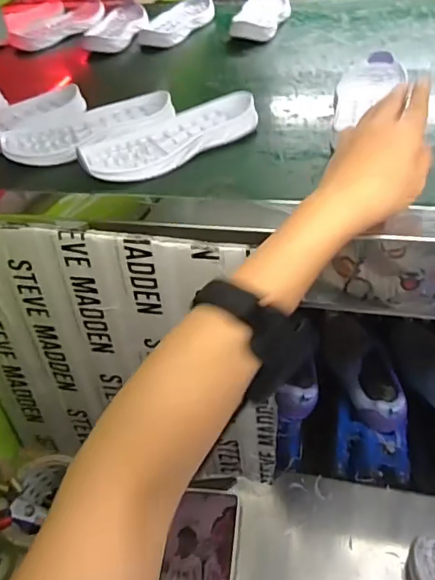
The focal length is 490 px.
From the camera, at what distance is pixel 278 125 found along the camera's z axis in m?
0.54

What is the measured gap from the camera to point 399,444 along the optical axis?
25.39 inches

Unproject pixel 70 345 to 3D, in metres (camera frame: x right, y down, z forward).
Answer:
(-0.157, 0.059, 0.538)

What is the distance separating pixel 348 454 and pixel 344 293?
329 mm

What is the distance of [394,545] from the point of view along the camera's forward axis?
534 mm

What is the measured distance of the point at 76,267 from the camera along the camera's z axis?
46.8cm

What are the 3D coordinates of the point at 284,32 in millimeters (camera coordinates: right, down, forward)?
(105, -407, 755)

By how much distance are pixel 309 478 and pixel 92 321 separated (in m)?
0.32

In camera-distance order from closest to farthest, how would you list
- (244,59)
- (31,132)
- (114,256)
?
(114,256) < (31,132) < (244,59)

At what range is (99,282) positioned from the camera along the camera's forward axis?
0.47m

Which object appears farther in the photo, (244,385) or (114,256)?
(114,256)

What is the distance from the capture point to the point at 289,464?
662 mm

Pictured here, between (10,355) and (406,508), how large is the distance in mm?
479

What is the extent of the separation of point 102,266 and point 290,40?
50.4 cm

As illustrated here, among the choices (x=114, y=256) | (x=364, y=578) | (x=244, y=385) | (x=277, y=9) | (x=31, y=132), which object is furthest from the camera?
(x=277, y=9)

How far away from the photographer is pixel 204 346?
290 millimetres

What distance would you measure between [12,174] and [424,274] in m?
0.65

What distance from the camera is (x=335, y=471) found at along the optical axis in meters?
0.64

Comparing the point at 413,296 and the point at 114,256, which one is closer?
the point at 114,256

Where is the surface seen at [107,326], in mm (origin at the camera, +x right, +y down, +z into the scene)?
(-110, 36, 503)

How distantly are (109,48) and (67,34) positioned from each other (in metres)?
0.15

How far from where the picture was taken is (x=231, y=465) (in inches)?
23.58

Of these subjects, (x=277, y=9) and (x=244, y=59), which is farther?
(x=277, y=9)
